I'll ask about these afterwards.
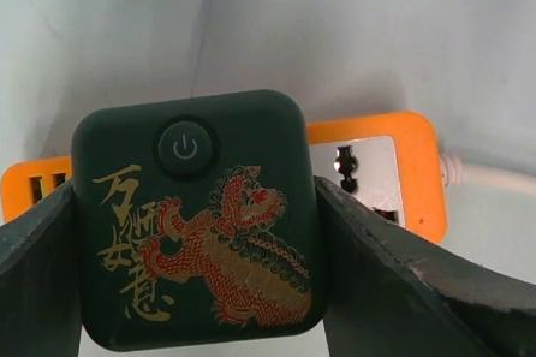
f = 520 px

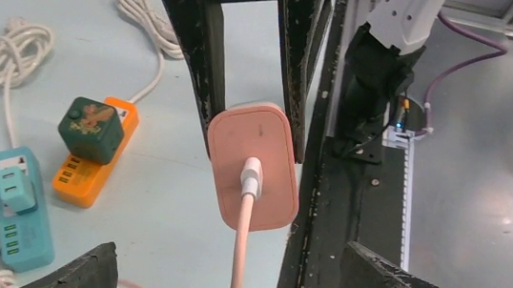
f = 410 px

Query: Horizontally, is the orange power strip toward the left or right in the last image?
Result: left
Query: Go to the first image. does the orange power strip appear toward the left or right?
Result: left
